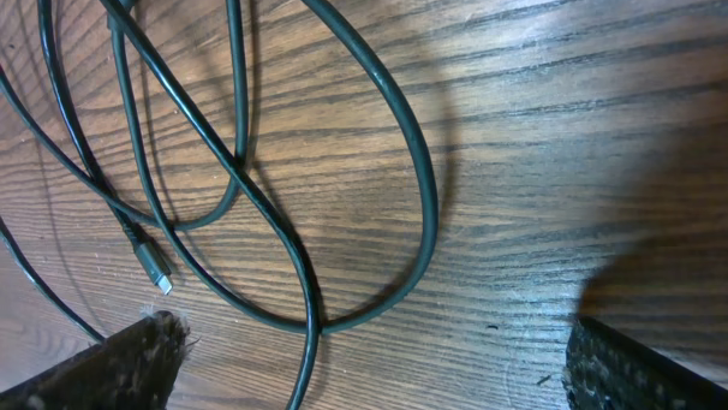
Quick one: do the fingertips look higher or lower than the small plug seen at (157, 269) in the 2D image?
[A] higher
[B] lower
B
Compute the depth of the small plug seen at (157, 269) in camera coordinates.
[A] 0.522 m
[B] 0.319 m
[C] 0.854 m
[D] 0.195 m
D
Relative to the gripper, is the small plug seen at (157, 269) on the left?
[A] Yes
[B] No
A
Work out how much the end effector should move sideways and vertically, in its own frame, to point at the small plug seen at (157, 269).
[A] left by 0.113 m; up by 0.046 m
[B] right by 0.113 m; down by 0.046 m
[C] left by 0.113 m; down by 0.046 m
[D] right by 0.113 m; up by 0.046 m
C
